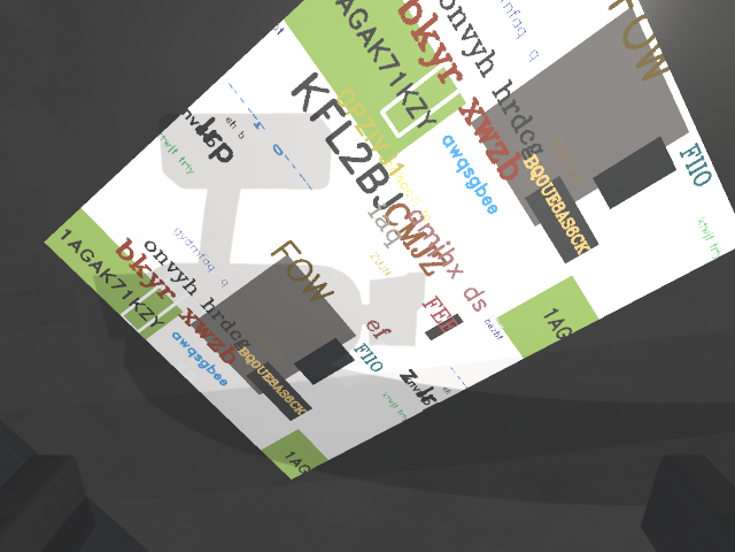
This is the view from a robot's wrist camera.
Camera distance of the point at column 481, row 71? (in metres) I'd estimate 0.194 m.
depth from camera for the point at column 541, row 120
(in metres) 0.201 m.
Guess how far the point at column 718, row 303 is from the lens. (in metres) About 0.230 m from the camera.
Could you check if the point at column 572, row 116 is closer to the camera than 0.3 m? Yes.
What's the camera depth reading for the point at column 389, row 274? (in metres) Roughly 0.236 m.
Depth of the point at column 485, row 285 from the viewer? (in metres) It's 0.235 m away.
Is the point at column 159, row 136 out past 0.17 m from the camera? Yes.
